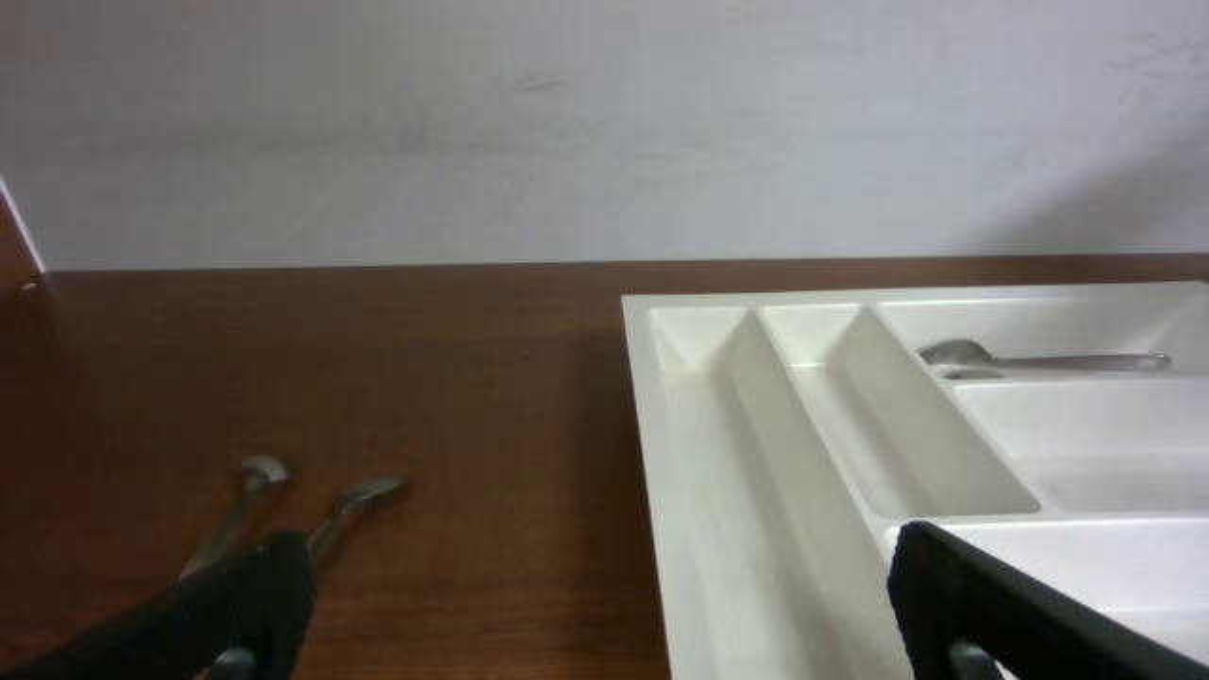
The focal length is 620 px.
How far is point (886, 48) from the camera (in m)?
0.537
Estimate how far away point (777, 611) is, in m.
0.280
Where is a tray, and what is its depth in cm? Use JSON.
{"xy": [817, 442], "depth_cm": 31.0}
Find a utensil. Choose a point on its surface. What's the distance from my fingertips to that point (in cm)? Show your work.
Where the fingertips would meet: at (600, 558), depth ≈ 9.5 cm
Utensil: at (267, 471), depth ≈ 35.2 cm
Forward = object depth - fingertip depth = 35.2 - 9.5 = 25.7 cm
Right of the fingertips ≈ -19.5 cm
Down from the fingertips ≈ 4.1 cm
Total distance = sqrt(forward^2 + right^2 + down^2) = sqrt(25.7^2 + (-19.5)^2 + 4.1^2) = 32.5 cm
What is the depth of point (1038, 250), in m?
0.625
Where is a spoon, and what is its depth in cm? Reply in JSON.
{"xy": [363, 497], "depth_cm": 33.6}
